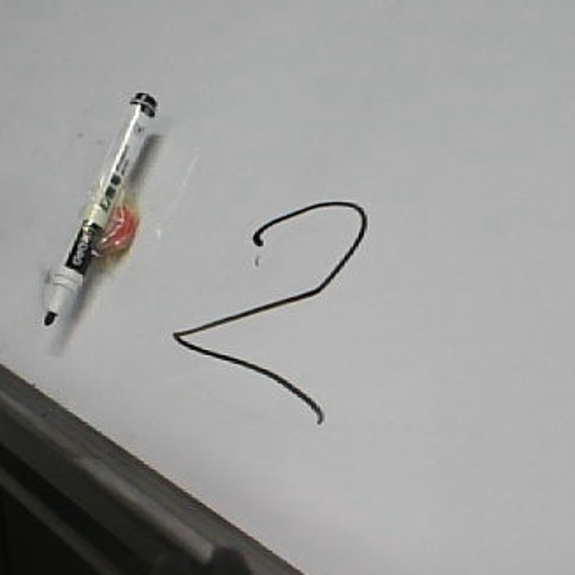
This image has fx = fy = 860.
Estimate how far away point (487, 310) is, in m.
0.32
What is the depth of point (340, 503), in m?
0.33
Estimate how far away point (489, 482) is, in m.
0.30
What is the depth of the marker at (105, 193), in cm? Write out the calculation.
True span ≈ 13.7 cm
Opposite edges: (46, 324), (150, 95)
Span in the image = √((150 − 46)² + (324 − 95)²) = 252 px
Depth = focal length × true span ÷ span in the image = 860 × 13.7 ÷ 252 = 46.8 cm
